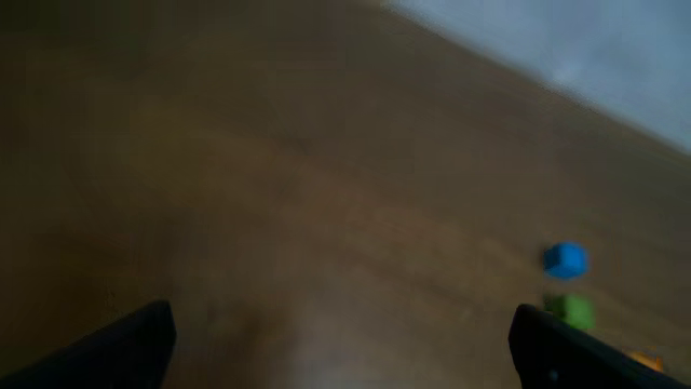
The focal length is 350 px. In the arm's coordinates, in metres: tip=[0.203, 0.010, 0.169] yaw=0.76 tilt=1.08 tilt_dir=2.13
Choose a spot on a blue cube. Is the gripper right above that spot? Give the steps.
Blue cube: at (564, 259)
Where the gripper would land: (260, 378)
Offset right in the picture ≈ 0.283 m
Offset up in the picture ≈ 0.127 m
Picture right, in the arm's axes = (cos(yaw), sin(yaw)) = (cos(0.76), sin(0.76)) = (0.725, 0.689)
Picture up, in the arm's axes = (-sin(yaw), cos(yaw)) = (-0.689, 0.725)
Move = offset right × picture right + offset up × picture up = 0.283 × (0.725, 0.689) + 0.127 × (-0.689, 0.725) = (0.118, 0.287) m
Target = tip + move = (0.203, 0.010) + (0.118, 0.287) = (0.321, 0.297) m
Length of the move = √(0.118² + 0.287²) = 0.310 m
Lined up (within 0.02 m)? 0.310 ≥ 0.02, so no
